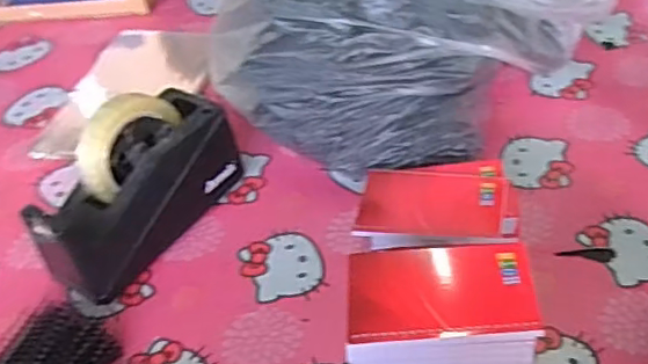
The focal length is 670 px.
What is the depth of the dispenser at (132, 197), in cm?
62.2
